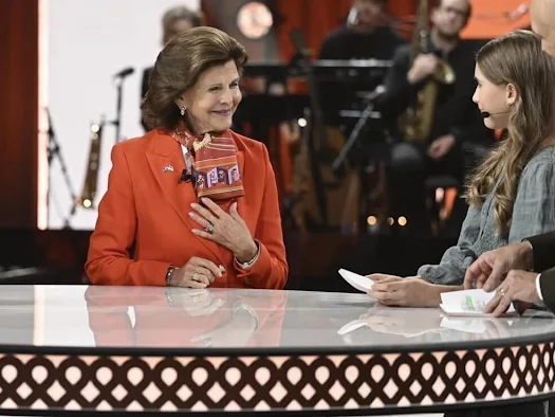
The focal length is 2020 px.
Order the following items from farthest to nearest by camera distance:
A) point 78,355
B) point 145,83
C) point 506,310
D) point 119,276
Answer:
point 145,83 > point 119,276 > point 506,310 > point 78,355

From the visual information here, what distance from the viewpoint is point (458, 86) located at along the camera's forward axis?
1164 centimetres

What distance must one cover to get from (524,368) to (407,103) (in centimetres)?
860

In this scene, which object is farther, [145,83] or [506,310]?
[145,83]

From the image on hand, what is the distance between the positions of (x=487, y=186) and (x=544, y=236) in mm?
728

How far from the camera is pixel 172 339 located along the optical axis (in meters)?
3.13

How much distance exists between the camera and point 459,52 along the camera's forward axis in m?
11.7

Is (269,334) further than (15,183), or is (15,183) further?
(15,183)

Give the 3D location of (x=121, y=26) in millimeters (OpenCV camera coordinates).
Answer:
(-1208, -1400, 15564)

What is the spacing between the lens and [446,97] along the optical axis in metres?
11.9

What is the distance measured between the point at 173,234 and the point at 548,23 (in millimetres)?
1814

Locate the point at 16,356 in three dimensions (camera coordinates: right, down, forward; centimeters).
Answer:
(-38, 22, 296)

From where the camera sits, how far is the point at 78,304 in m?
4.11

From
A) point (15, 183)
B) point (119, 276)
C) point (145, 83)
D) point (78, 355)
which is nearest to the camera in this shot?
point (78, 355)

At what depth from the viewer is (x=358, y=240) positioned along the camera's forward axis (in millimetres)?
10592

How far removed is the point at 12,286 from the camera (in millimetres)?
4888

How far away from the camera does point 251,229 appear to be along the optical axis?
5.37m

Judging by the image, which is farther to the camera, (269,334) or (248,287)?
(248,287)

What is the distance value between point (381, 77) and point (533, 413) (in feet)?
25.8

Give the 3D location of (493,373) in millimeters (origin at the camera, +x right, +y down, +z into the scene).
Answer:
(334, 255, 3123)

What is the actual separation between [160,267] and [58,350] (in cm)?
225

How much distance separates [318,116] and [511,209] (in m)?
7.87

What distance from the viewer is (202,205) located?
5.30 m
